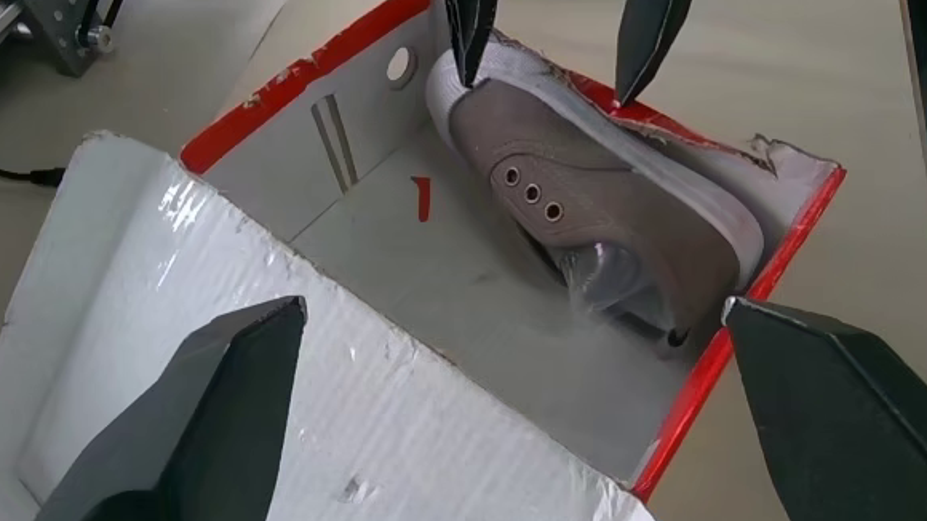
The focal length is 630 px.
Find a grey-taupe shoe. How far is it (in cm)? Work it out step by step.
Location: (648, 238)
Edge pixels: (540, 245), (623, 130)
Size in the image = √((623 − 540)² + (245 − 130)²) = 142 px
Real size ≈ 5.7 cm
Distance from the camera = focal length × real size ÷ size in the image = 630 × 5.7 ÷ 142 = 25.3 cm
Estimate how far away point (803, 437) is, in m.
0.08
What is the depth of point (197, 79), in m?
0.37
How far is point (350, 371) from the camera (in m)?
0.18
